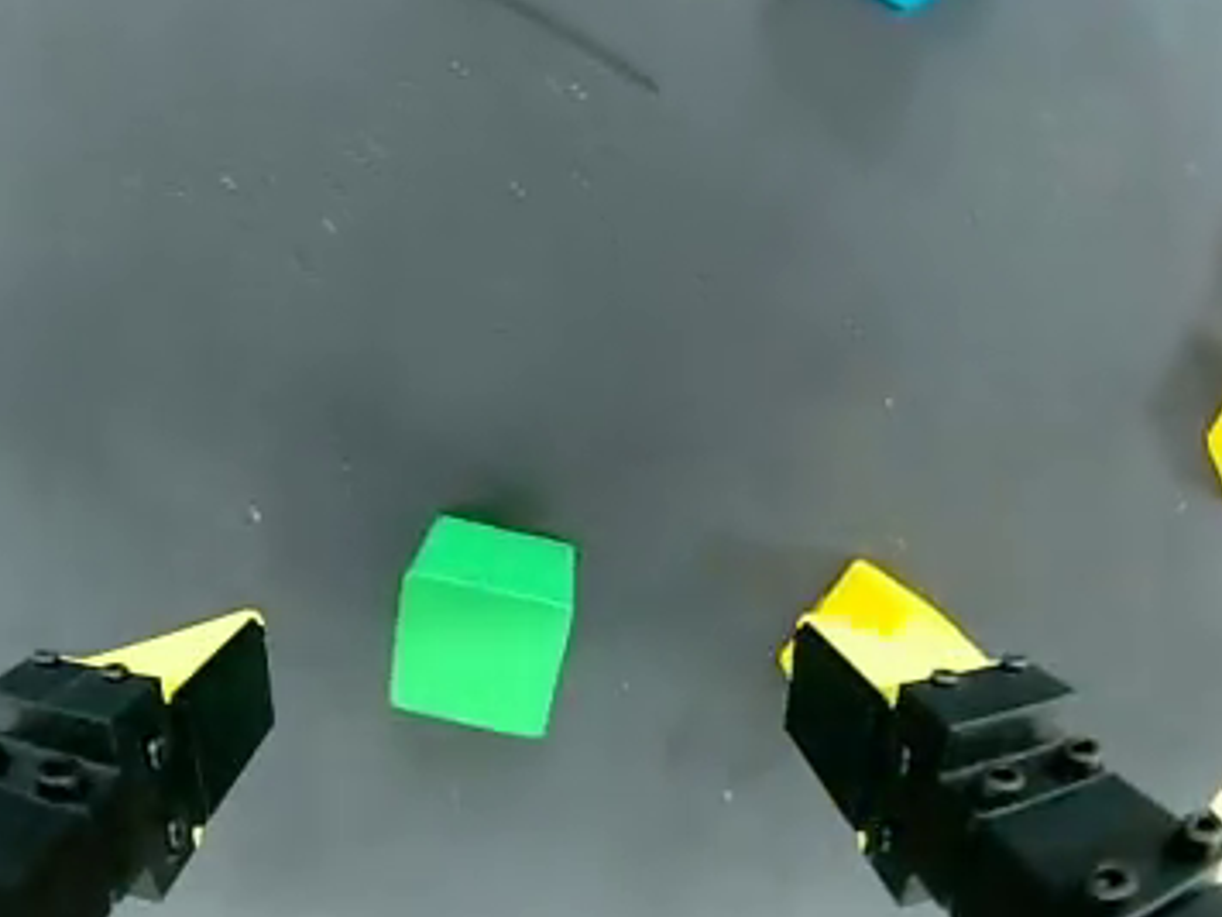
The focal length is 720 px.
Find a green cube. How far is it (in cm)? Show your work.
Position in the image: (485, 623)
Opposite edges: (398, 608), (566, 643)
Apparent size = sqrt((566 - 398)^2 + (643 - 608)^2) = 172 px
Physical size: about 3.0 cm
Distance from the camera = focal length * physical size / apparent size = 720 * 3.0 / 172 = 12.6 cm
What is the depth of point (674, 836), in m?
0.157
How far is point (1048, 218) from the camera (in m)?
0.132
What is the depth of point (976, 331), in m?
0.137
